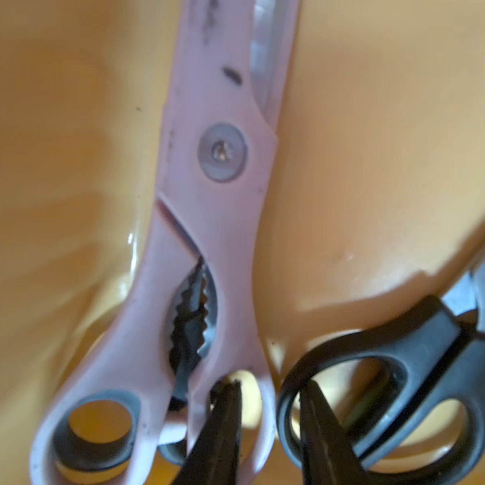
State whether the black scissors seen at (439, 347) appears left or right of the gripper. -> right
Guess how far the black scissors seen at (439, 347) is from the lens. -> 84 mm
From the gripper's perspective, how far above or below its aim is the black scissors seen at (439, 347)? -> up 23 mm
